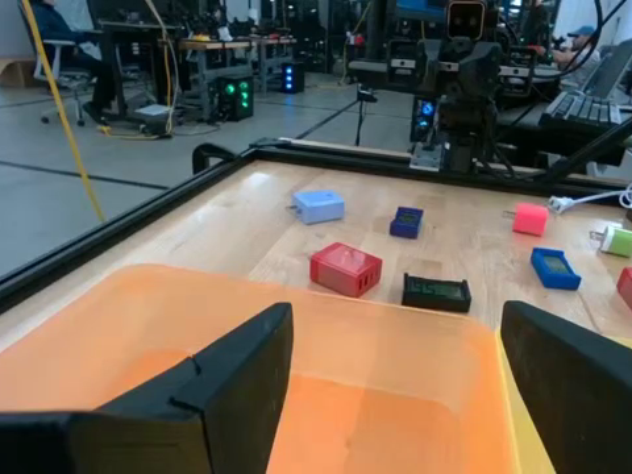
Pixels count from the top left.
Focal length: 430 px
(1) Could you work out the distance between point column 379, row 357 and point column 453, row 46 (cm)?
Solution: About 41.3 centimetres.
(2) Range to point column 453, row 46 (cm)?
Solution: It's 51.8 centimetres away.
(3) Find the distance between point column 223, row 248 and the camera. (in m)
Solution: Roughly 0.482 metres.
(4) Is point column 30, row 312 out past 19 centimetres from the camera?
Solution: Yes.
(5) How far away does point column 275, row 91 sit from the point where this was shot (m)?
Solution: Roughly 6.193 metres.
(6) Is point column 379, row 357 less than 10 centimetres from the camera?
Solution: No.
